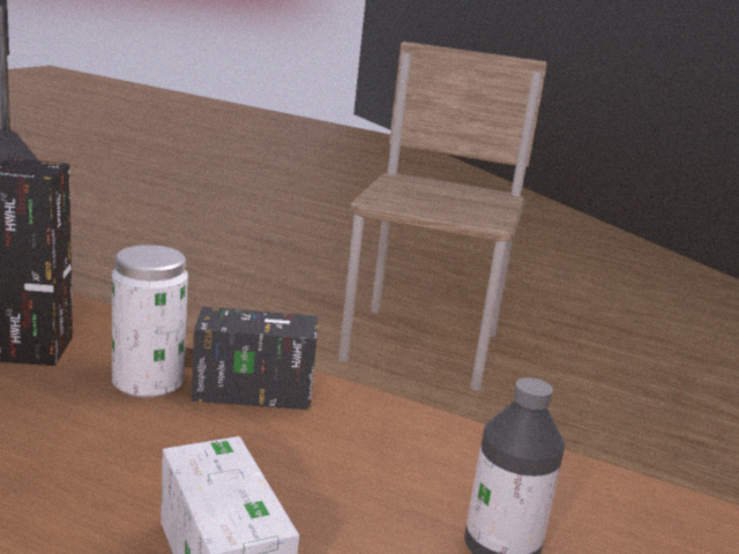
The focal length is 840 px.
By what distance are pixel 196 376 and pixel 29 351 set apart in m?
0.199

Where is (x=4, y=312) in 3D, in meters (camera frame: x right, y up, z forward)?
(-0.397, -0.038, 0.914)

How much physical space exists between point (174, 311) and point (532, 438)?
1.318ft

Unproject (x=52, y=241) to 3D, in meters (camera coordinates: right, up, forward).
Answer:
(-0.335, 0.037, 0.891)

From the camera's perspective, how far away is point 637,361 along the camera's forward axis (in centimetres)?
258.4

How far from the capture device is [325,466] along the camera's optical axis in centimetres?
81.7

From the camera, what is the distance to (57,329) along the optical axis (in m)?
0.937

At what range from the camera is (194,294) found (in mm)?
2690

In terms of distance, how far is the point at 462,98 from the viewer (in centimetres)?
243.6

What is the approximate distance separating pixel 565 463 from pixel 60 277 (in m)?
0.582

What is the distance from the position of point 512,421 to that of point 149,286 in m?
0.393

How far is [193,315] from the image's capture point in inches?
100.13

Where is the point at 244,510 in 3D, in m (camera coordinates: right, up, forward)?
(-0.093, -0.174, 0.624)

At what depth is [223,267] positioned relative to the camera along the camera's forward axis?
9.650 feet

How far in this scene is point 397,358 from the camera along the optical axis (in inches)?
95.48

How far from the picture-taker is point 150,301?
0.855 metres

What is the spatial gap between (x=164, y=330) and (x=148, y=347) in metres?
0.025

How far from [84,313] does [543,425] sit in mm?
648
